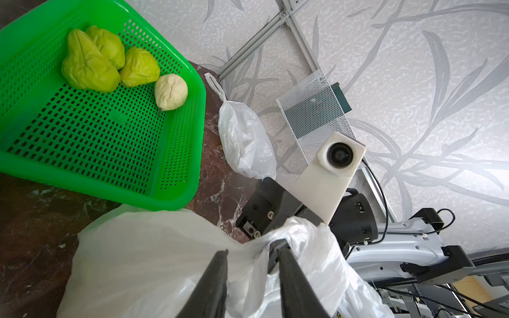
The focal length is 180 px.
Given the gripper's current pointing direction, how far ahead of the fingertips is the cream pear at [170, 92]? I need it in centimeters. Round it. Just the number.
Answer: 38
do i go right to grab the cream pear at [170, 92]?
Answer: no
